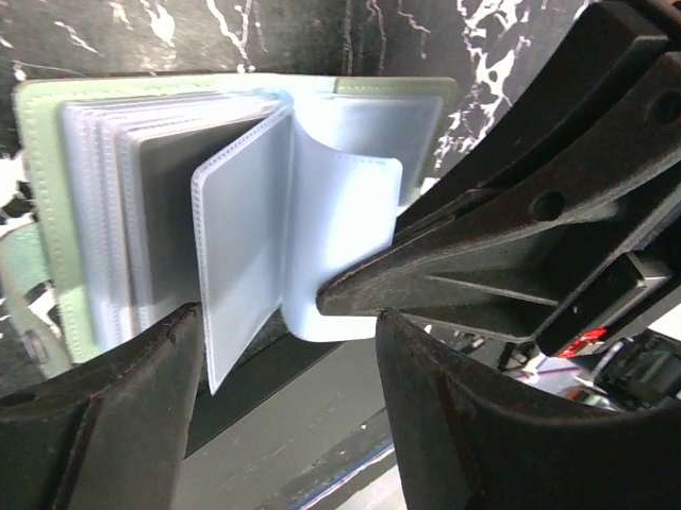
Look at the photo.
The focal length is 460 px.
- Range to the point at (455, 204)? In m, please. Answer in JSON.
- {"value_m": 0.150}
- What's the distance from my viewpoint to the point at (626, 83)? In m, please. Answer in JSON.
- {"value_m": 0.129}
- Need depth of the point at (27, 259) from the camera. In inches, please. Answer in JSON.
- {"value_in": 5.3}
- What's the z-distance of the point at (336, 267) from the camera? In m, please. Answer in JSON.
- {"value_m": 0.159}
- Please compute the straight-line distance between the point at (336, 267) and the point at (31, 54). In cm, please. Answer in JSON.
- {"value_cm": 10.8}
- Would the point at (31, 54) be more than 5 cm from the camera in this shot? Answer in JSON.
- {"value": true}
